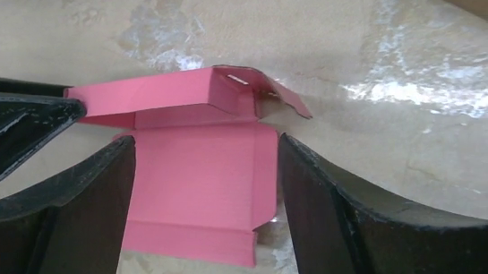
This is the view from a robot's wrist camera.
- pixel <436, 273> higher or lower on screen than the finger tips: lower
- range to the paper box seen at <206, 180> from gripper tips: 136 millimetres
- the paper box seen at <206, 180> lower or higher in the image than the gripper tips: lower
